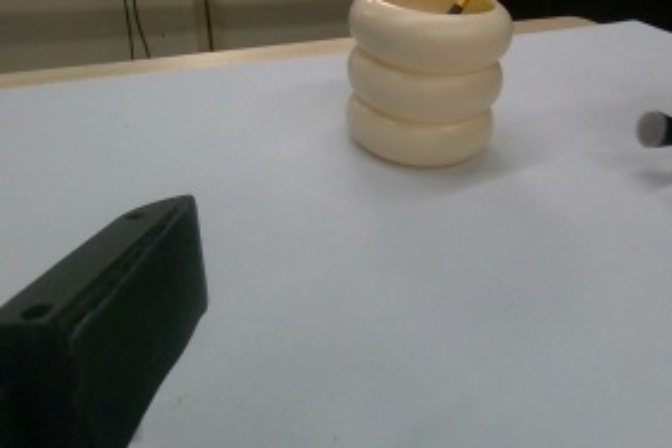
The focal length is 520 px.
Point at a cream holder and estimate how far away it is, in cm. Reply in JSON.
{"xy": [422, 58], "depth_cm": 29.2}
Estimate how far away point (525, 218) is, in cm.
29.9
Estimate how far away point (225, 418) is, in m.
0.183
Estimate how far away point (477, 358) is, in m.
0.214
